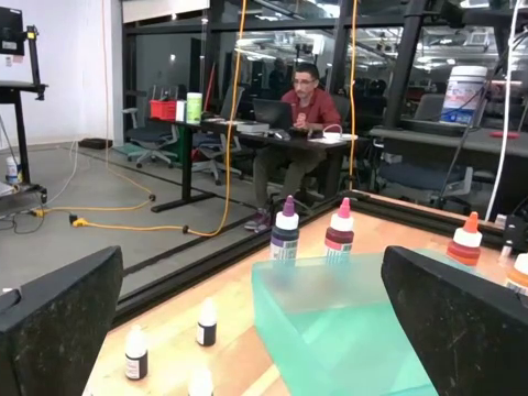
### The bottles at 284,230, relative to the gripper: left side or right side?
Right

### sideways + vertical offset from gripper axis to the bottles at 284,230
Right: 3 in and down: 5 in

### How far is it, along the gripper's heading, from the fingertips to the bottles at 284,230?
12 in

